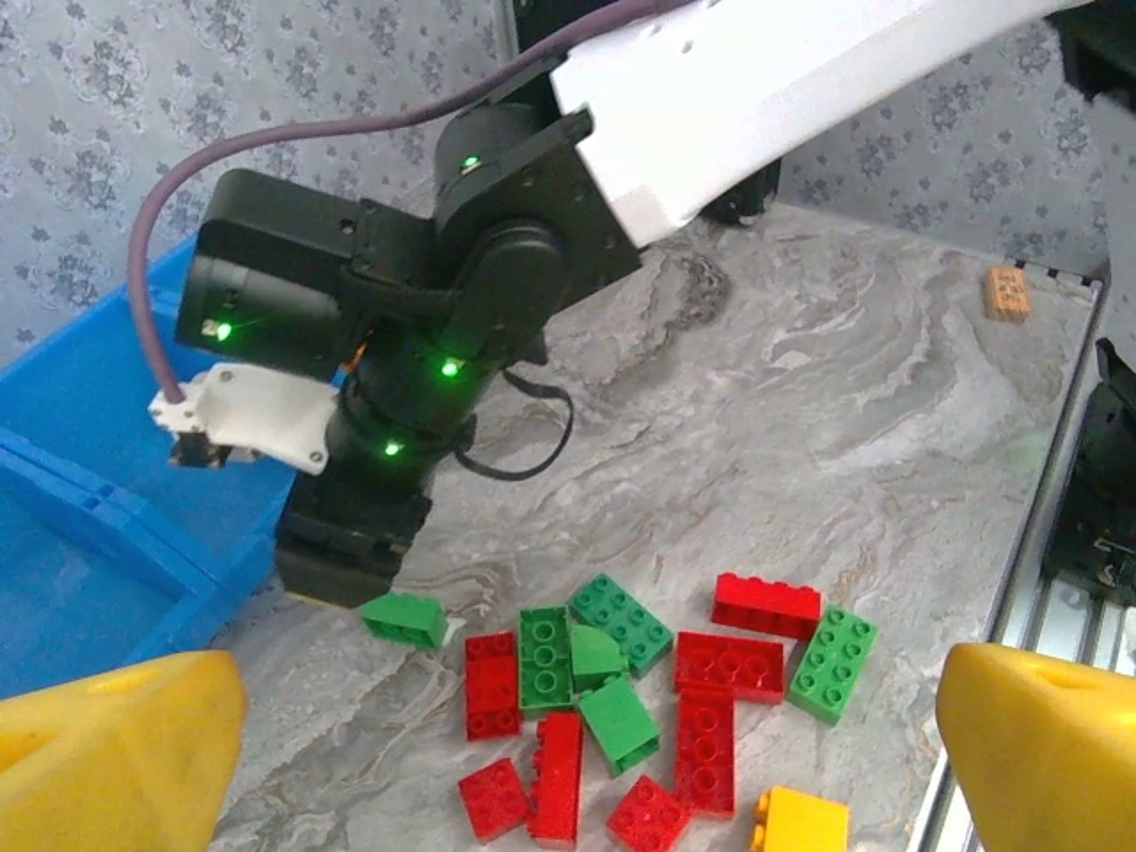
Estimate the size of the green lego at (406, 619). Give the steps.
Physical size ≈ 5.5 cm
Endpoints: (360, 612), (446, 626)
Size in pixels = √((446 − 360)² + (626 − 612)²) = 87 px
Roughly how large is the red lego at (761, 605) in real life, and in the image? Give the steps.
Physical size ≈ 6.3 cm
Endpoints: (716, 598), (821, 616)
Size in pixels = √((821 − 716)² + (616 − 598)²) = 107 px
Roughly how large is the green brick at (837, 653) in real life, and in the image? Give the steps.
Physical size ≈ 6.6 cm
Endpoints: (810, 712), (855, 616)
Size in pixels = √((855 − 810)² + (712 − 616)²) = 106 px
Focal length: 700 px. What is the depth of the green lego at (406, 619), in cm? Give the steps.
Distance = focal length × physical size ÷ size in pixels = 700 × 5.5 ÷ 87 = 44.3 cm
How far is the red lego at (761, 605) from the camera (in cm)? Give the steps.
Distance = focal length × physical size ÷ size in pixels = 700 × 6.3 ÷ 107 = 41.2 cm
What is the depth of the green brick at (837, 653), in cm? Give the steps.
Distance = focal length × physical size ÷ size in pixels = 700 × 6.6 ÷ 106 = 43.6 cm
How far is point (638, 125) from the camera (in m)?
0.219
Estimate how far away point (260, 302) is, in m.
0.249
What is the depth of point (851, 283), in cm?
67.0
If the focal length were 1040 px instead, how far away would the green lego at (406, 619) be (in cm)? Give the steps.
Distance = focal length × physical size ÷ size in pixels = 1040 × 5.5 ÷ 87 = 65.7 cm
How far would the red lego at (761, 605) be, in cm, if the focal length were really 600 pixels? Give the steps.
Distance = focal length × physical size ÷ size in pixels = 600 × 6.3 ÷ 107 = 35.3 cm
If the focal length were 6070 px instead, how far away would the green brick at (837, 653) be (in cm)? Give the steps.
Distance = focal length × physical size ÷ size in pixels = 6070 × 6.6 ÷ 106 = 377.9 cm
